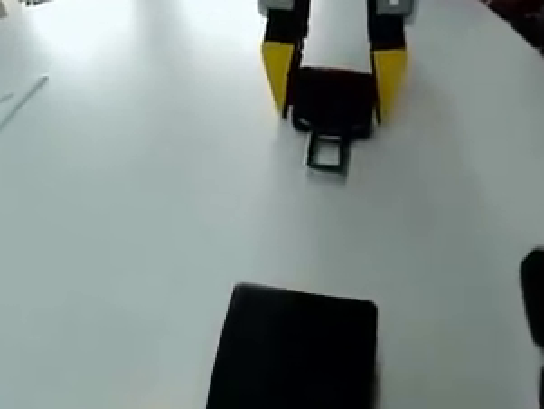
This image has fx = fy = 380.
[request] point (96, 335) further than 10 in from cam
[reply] no
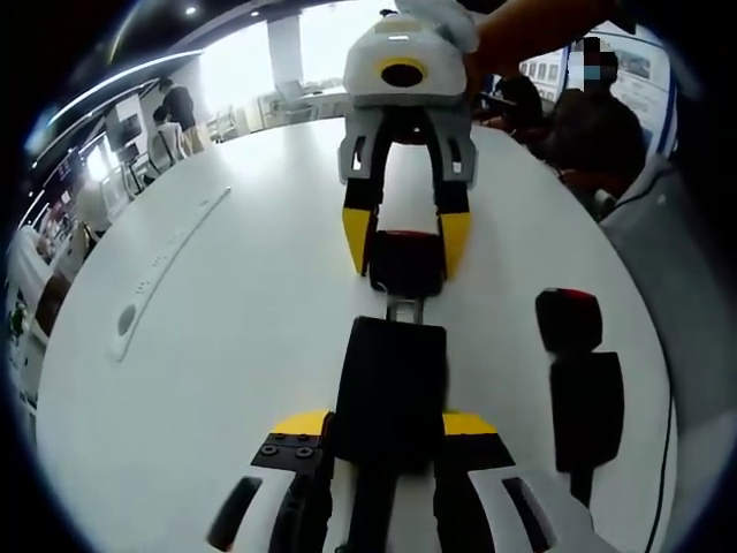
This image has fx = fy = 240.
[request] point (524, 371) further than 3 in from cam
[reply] yes
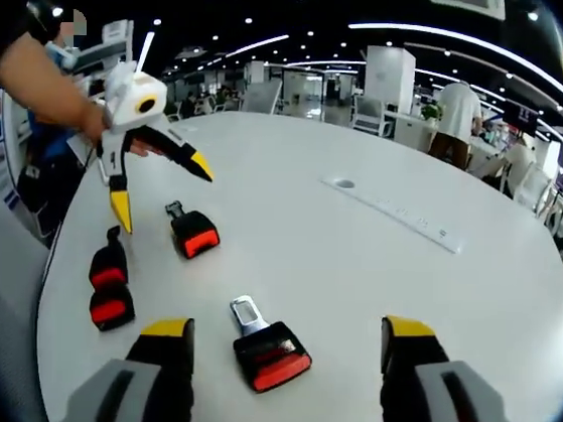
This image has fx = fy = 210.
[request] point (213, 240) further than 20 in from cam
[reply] no
